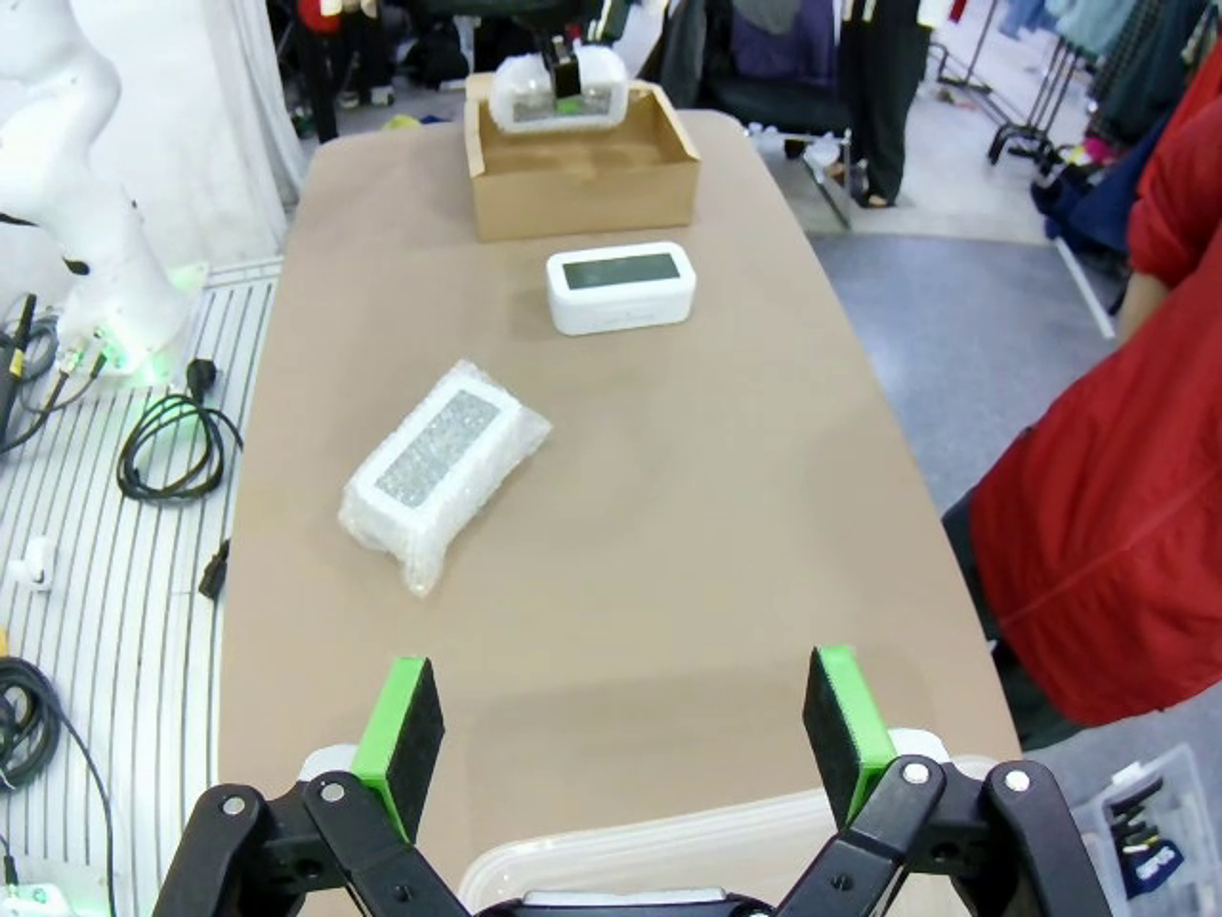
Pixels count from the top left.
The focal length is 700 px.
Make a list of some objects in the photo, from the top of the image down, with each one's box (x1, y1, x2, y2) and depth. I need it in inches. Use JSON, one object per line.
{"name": "black chair", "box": [643, 0, 852, 229], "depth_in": 77.6}
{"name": "clothes rack", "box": [930, 0, 1022, 126], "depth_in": 120.8}
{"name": "clothes rack", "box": [987, 38, 1086, 170], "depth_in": 108.8}
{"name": "cardboard box", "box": [464, 80, 701, 241], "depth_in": 26.9}
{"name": "white digital clock", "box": [546, 243, 695, 336], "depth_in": 24.8}
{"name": "bubble-wrapped white box", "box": [340, 361, 550, 596], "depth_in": 19.5}
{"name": "clear plastic bin", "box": [458, 791, 968, 917], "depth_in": 16.0}

